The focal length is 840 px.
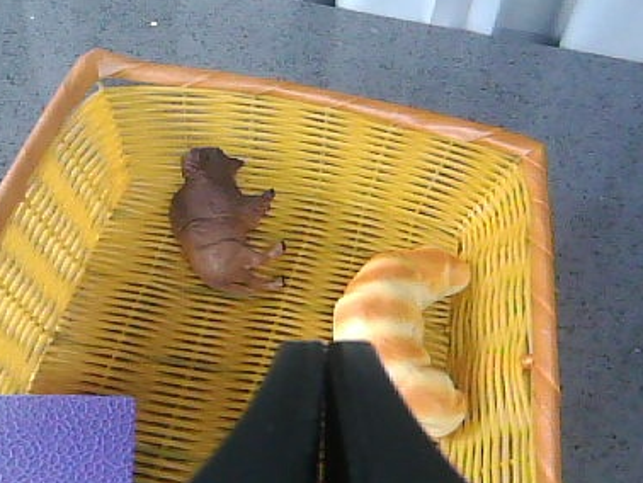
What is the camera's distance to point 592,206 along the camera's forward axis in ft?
1.86

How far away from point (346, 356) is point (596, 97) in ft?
1.91

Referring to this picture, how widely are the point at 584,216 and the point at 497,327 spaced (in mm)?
150

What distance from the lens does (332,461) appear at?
0.10 metres

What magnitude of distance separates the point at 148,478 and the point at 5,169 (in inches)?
8.95

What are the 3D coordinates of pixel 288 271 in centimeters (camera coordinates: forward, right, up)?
(49.6, -2.0, -1.7)

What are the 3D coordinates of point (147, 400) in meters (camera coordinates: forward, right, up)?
(0.438, -0.090, -0.082)

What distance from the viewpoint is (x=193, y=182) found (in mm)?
486

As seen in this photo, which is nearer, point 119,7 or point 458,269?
point 458,269

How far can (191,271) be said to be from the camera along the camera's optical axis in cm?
48.7

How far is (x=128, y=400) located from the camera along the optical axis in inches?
14.74

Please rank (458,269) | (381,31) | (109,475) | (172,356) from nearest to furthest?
(109,475) < (172,356) < (458,269) < (381,31)

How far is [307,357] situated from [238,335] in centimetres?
36.6

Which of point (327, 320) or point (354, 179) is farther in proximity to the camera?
point (354, 179)

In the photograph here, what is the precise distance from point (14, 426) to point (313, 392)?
0.961ft

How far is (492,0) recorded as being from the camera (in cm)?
64.4

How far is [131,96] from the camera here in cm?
49.9

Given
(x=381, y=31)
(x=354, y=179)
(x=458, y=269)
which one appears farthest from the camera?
(x=381, y=31)

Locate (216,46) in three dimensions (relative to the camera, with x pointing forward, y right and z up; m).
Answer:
(0.618, -0.078, 0.145)

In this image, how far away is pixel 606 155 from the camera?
59.8 cm

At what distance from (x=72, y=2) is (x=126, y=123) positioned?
0.18 meters

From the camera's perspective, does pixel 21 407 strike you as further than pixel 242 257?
No

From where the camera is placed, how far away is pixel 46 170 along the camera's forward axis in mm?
449
